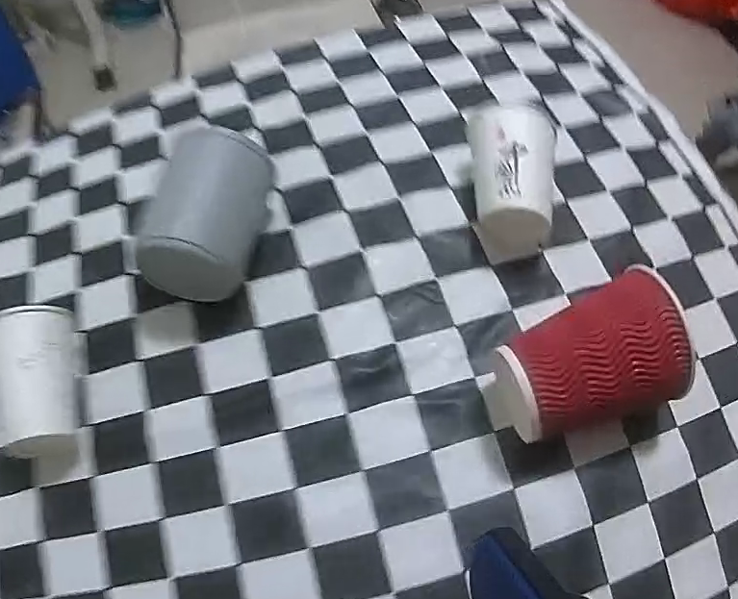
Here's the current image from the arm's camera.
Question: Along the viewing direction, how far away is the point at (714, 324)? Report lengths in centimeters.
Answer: Roughly 41.8 cm

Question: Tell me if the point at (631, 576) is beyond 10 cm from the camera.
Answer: Yes

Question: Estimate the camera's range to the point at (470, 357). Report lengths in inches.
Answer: Roughly 16.0 in

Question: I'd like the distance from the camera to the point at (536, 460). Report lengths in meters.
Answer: Roughly 0.369 m

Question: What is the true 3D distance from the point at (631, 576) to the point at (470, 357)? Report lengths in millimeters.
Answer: Roughly 188 mm

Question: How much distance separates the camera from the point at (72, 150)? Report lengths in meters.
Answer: Roughly 0.530 m

